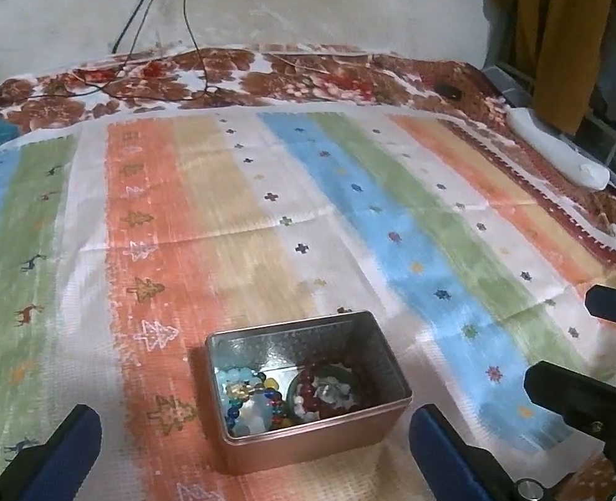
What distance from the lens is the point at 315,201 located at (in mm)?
548

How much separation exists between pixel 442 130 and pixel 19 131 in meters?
1.006

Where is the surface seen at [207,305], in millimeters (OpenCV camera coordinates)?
(-101, 55, 373)

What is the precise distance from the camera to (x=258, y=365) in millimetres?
315

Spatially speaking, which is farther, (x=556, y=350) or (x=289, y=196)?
(x=289, y=196)

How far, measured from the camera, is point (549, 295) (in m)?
0.490

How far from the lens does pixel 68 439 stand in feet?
0.255

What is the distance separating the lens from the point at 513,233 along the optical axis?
60.5 cm

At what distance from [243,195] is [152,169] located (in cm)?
16.1

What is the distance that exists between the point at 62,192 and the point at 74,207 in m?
0.057

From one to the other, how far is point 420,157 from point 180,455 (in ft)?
2.287

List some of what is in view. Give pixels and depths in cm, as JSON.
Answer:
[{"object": "striped cloth", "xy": [186, 217], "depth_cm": 48.2}, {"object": "open tin", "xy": [310, 441], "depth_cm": 24.2}, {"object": "bed", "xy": [404, 74], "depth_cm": 112.2}]

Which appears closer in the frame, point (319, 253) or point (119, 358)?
point (119, 358)

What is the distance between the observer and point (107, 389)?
27.4 centimetres

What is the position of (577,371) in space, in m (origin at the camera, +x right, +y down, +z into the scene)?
(0.351, 0.136, 0.382)

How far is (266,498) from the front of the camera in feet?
0.774

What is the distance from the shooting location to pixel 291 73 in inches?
38.41

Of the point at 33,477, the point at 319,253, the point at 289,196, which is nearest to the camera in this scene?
the point at 33,477
